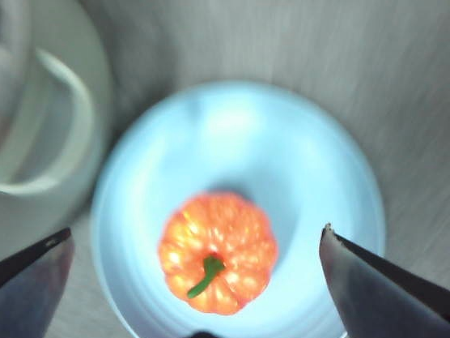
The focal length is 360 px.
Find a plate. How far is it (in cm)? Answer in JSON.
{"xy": [256, 136], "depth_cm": 28.3}
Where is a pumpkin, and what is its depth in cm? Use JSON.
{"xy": [216, 250], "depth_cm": 22.3}
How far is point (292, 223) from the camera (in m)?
0.272
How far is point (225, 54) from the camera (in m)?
0.301
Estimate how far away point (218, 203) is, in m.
0.229
